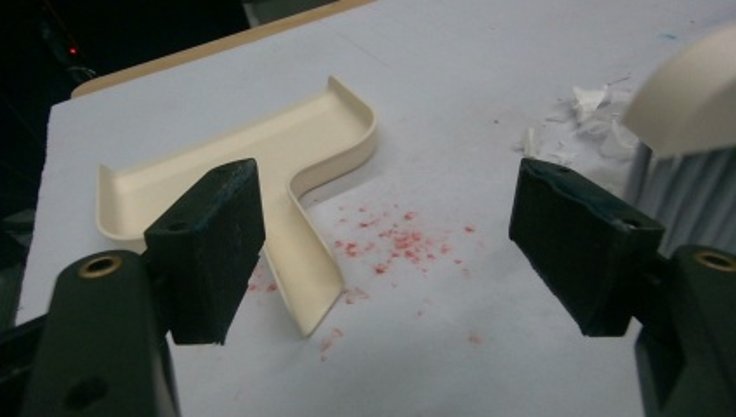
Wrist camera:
The distance from the camera to the point at column 400, row 299 exceeds that to the point at column 658, row 308 by 101 mm.
The point at column 75, row 275 appears at a camera distance of 68 mm.
In this photo, of the point at column 335, row 129 and the point at column 634, row 223, the one closer to the camera is the point at column 634, row 223.
The point at column 190, row 146 has a depth from the camera of 269 mm.
